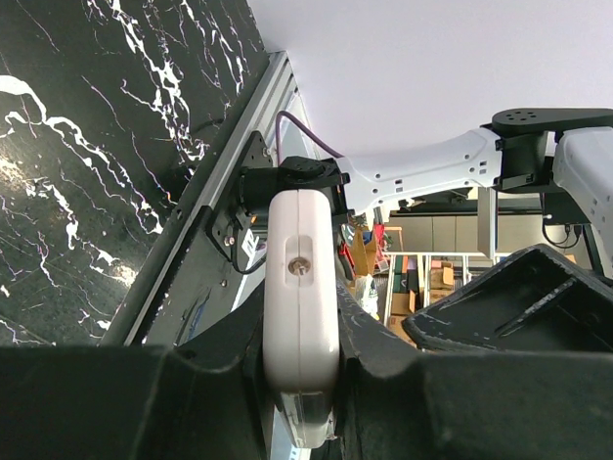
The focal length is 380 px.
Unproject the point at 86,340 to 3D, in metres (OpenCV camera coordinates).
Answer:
(-0.177, 0.089, 0.304)

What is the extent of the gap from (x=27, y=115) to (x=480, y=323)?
1.018ft

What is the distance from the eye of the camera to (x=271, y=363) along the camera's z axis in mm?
78

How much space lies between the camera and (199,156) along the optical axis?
0.45 metres

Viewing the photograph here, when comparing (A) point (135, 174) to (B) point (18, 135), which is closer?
(B) point (18, 135)

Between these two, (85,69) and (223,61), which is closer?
(85,69)

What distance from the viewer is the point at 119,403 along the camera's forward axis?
0.03m

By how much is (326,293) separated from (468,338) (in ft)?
0.31

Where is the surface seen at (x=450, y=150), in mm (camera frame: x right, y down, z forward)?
(172, -95, 456)

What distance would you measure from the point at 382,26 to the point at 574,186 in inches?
15.66

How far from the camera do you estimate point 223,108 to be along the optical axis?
1.638 ft

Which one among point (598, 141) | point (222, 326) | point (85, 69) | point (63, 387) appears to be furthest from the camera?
point (598, 141)

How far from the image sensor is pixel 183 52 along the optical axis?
0.42m

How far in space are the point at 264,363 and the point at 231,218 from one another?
0.43 metres

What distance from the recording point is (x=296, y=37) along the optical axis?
2.180 feet

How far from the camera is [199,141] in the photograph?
0.45 metres

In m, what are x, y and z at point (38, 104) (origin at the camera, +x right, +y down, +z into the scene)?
(-0.192, -0.090, 0.271)

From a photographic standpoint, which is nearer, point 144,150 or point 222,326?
point 222,326

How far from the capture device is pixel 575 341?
15.6 centimetres

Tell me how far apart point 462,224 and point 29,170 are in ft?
13.10

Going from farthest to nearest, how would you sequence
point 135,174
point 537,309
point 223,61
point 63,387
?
1. point 223,61
2. point 135,174
3. point 537,309
4. point 63,387

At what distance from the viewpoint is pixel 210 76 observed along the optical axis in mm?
474

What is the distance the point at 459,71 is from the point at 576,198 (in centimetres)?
36.2
